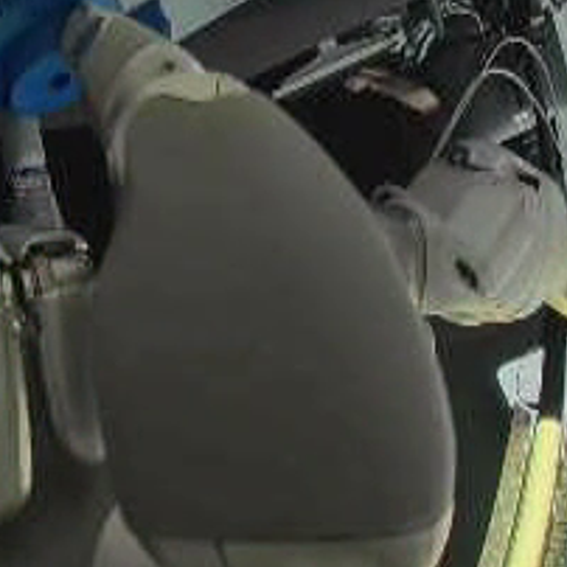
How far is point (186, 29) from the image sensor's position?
222 mm

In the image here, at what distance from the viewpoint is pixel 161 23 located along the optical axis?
0.158 metres

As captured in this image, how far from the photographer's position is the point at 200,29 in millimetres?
242

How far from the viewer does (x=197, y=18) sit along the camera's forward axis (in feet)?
0.699
